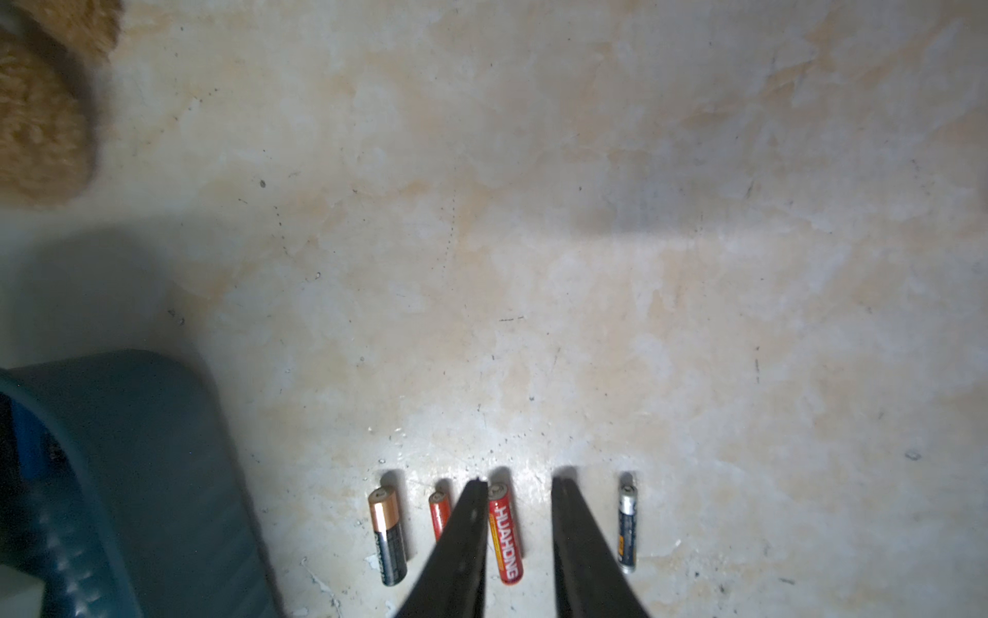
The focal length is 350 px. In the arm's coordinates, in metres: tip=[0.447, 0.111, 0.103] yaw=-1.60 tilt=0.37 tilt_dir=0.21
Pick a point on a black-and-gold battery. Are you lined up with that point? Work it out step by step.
Black-and-gold battery: at (382, 498)
Where the gripper would land: (527, 388)
Gap right in the picture ≈ -0.076 m
Gap up in the picture ≈ -0.057 m
Picture right, in the arm's axes = (cos(yaw), sin(yaw)) = (cos(-1.60), sin(-1.60)) = (-0.029, -1.000)
Picture up, in the arm's axes = (-sin(yaw), cos(yaw)) = (1.000, -0.029)
Move = gap right × picture right + gap up × picture up = -0.076 × (-0.029, -1.000) + (-0.057) × (1.000, -0.029) = (-0.055, 0.078) m
New position = tip + move = (0.447, 0.111) + (-0.055, 0.078) = (0.392, 0.189) m
Length of the move = √((-0.055)² + 0.078²) = 0.095 m
Lined up (within 0.02 m)? 0.095 ≥ 0.02, so no
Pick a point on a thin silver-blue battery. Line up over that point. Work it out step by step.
Thin silver-blue battery: at (625, 494)
Where the gripper would land: (527, 388)
Gap right in the picture ≈ 0.052 m
Gap up in the picture ≈ -0.049 m
Picture right, in the arm's axes = (cos(yaw), sin(yaw)) = (cos(-1.60), sin(-1.60)) = (-0.029, -1.000)
Picture up, in the arm's axes = (-sin(yaw), cos(yaw)) = (1.000, -0.029)
Move = gap right × picture right + gap up × picture up = 0.052 × (-0.029, -1.000) + (-0.049) × (1.000, -0.029) = (-0.051, -0.051) m
New position = tip + move = (0.447, 0.111) + (-0.051, -0.051) = (0.396, 0.060) m
Length of the move = √((-0.051)² + (-0.051)²) = 0.072 m
Lined up to begin with (within 0.02 m)? 0.072 ≥ 0.02, so no
